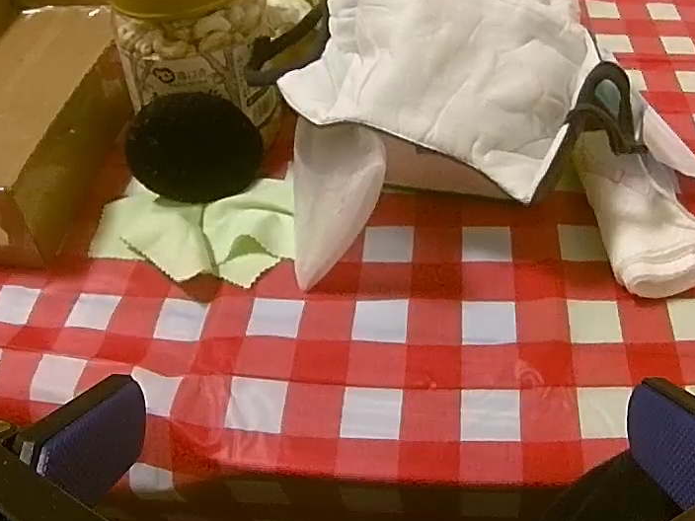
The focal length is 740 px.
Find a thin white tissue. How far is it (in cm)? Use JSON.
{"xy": [331, 205], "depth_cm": 37.6}
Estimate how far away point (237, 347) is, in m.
0.362
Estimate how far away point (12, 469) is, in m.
0.076
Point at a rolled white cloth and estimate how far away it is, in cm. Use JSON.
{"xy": [656, 235], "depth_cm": 37.2}
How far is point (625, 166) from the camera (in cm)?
41.1
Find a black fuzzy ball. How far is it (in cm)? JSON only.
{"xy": [193, 151], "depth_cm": 42.7}
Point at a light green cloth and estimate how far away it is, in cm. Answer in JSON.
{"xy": [202, 240], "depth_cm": 41.0}
